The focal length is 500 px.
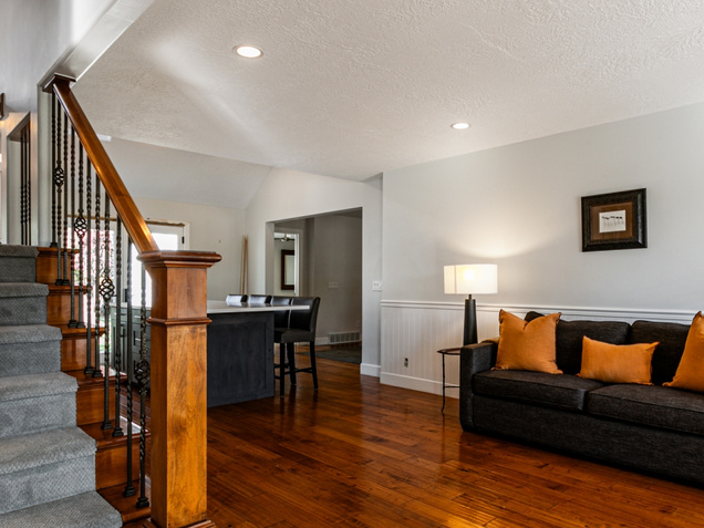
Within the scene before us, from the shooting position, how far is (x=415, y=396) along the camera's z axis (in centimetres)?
487

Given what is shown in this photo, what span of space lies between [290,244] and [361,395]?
4.51 m

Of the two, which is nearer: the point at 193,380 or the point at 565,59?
the point at 193,380

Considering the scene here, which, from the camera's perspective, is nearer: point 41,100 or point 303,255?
point 41,100

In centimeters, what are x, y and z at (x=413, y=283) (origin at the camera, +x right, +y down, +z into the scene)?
(66, 23, 532)

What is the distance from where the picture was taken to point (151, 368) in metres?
1.49

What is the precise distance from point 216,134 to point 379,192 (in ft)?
7.73

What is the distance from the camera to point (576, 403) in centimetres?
302

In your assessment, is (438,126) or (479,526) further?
(438,126)

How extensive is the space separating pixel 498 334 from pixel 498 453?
5.15 feet

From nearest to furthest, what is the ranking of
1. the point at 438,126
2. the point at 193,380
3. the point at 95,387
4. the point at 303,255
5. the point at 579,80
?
1. the point at 193,380
2. the point at 95,387
3. the point at 579,80
4. the point at 438,126
5. the point at 303,255

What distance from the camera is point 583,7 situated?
2346 millimetres

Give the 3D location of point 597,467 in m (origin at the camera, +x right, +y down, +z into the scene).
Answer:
(1.50, 1.25, 2.92)

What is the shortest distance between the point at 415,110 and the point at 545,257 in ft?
5.41

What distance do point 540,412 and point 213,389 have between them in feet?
9.18

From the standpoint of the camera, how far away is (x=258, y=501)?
248 cm

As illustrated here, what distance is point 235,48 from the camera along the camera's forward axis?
288 cm

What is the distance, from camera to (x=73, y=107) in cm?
255

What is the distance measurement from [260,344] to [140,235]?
328 centimetres

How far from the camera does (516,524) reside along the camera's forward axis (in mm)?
2203

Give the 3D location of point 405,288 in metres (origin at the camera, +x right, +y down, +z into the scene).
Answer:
(0.59, 0.28, 5.41)

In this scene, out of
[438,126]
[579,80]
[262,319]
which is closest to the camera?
[579,80]

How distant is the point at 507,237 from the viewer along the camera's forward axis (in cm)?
448
